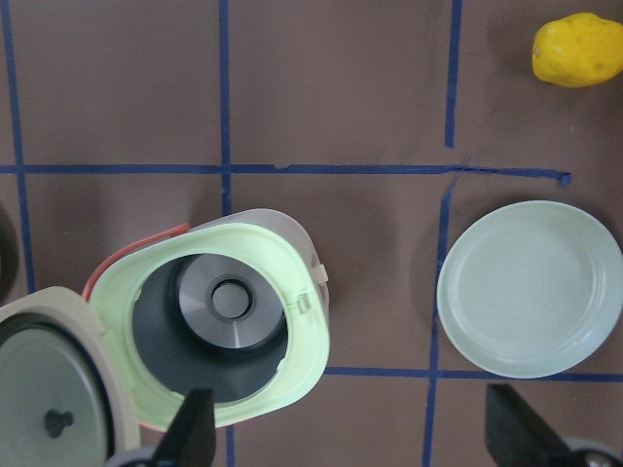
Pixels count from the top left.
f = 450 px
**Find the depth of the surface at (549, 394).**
53.0 centimeters

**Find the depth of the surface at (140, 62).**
48.9 centimeters

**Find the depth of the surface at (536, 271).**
49.7 centimeters

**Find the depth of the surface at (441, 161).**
49.0 centimeters

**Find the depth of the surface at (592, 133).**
47.6 centimeters

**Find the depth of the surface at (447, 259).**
48.3 centimeters

